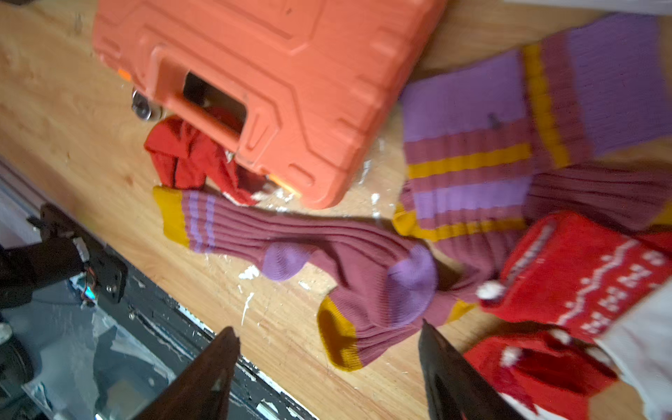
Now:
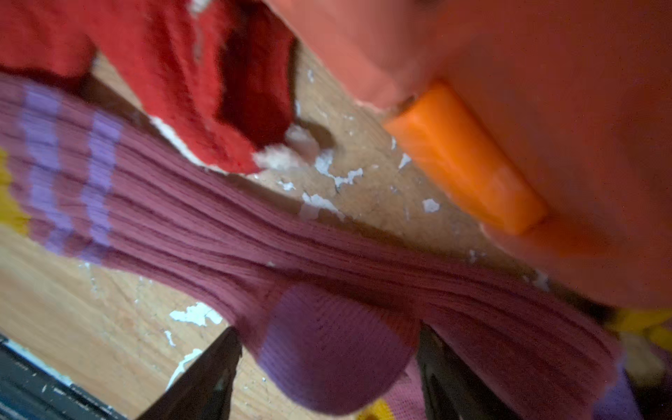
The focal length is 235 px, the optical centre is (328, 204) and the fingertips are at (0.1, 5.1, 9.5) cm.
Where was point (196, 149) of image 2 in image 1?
[237, 200]
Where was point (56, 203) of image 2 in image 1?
[197, 230]
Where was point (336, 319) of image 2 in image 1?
[288, 253]
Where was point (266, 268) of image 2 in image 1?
[266, 240]
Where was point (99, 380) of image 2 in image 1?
[215, 320]
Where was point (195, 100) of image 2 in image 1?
[233, 183]
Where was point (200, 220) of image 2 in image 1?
[241, 225]
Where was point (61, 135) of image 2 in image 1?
[198, 205]
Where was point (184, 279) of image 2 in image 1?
[240, 252]
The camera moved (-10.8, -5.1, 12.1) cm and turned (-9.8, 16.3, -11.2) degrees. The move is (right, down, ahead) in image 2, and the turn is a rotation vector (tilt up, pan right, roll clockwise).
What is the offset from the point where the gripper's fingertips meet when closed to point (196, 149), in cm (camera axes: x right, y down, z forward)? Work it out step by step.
Match in image 1: (237, 200)
Lens distortion: small
Corrected for the turn = (237, 200) rotated by (9.8, -16.3, 11.2) degrees = (152, 126)
Parallax in x = 152 - 196 = -44 px
Pixels from centre = 152 - 328 = -176 px
Depth = (focal length * move right - pixels from centre * move ahead) / parallax = (235 * (-10.8) - (-176) * 12.1) / (-44) = (-2538 - (-2129.6)) / (-44) = -408.4 / (-44) = 9.3 cm
Right of the camera ~ -5.2 cm
Down from the camera ~ -2.0 cm
Offset = (right, down, depth) - fingertips = (-5.2, -2.0, 9.3) - (0.1, 5.1, 9.5) = (-5.3, -7.1, -0.2) cm
If I closed now, would that point be between the fingertips? no
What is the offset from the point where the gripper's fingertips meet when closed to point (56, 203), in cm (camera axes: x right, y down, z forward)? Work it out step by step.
Match in image 1: (197, 230)
Lens distortion: small, but non-square pixels can throw off triangulation
Depth ~ 9.8 cm
Right of the camera = (x - centre x) * depth / focal length = (56 - 328) * 9.8 / 235 = -11.3 cm
Down from the camera = (y - centre y) * depth / focal length = (203 - 204) * 9.8 / 235 = 0.0 cm
Offset = (right, down, depth) - fingertips = (-11.3, 0.0, 9.8) - (0.1, 5.1, 9.5) = (-11.4, -5.1, 0.3) cm
If I closed now, would that point be between the fingertips? no
